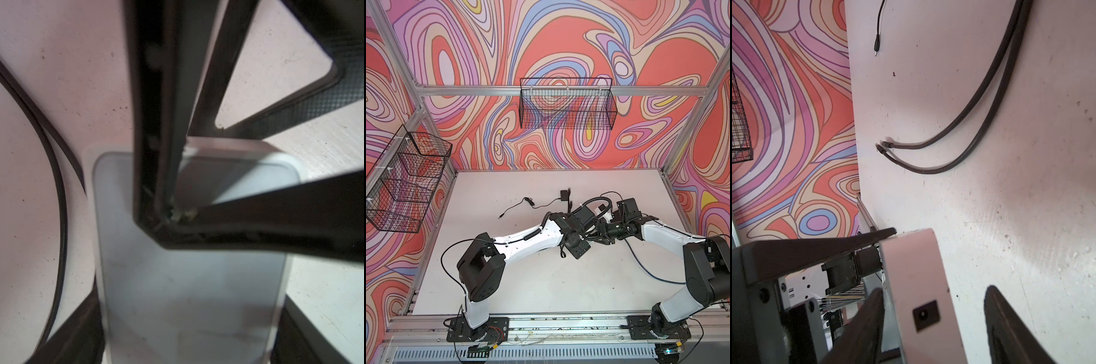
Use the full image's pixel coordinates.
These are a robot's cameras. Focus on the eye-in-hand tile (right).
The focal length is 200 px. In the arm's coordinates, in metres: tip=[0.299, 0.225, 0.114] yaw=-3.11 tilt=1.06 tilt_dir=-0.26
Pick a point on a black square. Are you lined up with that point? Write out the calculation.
Black square: pixel (925, 315)
Where the gripper would land, going straight down: (1051, 240)
Offset right in the image ≈ 0.012 m (measured parallel to the ground, though from here the point appears left of the landing spot)
Offset up in the image ≈ 0.006 m (measured parallel to the ground, though from here the point appears below the landing spot)
Image right, in the arm's axes = (cos(yaw), sin(yaw)) = (cos(-3.11), sin(-3.11)) = (-1.000, -0.032)
Image up, in the arm's axes = (-sin(yaw), cos(yaw)) = (0.032, -1.000)
Move = offset right × image right + offset up × image up = 0.012 × (-1.000, -0.032) + 0.006 × (0.032, -1.000) = (-0.012, -0.006) m
New position = tip + move = (0.299, 0.225) + (-0.012, -0.006) = (0.287, 0.219) m
Length of the move = √((-0.012)² + (-0.006)²) = 0.013 m
Lined up (within 0.02 m)? 0.013 < 0.02, so yes
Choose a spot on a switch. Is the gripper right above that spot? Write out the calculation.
Switch: pixel (916, 271)
Where the gripper would land, going straight down: (1051, 240)
Offset right in the image ≈ 0.005 m (measured parallel to the ground, though from here the point appears left of the landing spot)
Offset up in the image ≈ 0.020 m (measured parallel to the ground, though from here the point appears below the landing spot)
Image right, in the arm's axes = (cos(yaw), sin(yaw)) = (cos(-3.11), sin(-3.11)) = (-1.000, -0.032)
Image up, in the arm's axes = (-sin(yaw), cos(yaw)) = (0.032, -1.000)
Move = offset right × image right + offset up × image up = 0.005 × (-1.000, -0.032) + 0.020 × (0.032, -1.000) = (-0.004, -0.020) m
New position = tip + move = (0.299, 0.225) + (-0.004, -0.020) = (0.295, 0.205) m
Length of the move = √((-0.004)² + (-0.020)²) = 0.02040 m
Lined up (within 0.02 m)? 0.02040 ≥ 0.02, so no
